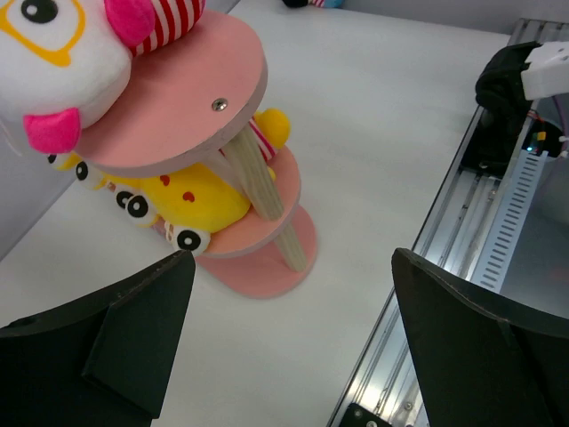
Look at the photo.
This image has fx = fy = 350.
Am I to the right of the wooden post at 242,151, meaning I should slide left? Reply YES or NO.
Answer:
YES
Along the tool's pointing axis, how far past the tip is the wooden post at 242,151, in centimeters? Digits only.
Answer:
14.4
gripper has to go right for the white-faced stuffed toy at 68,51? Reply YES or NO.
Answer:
NO
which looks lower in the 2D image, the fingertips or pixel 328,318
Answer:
pixel 328,318
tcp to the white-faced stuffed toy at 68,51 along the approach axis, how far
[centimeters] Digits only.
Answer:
13.6
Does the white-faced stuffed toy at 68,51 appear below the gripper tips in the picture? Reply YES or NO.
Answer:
NO
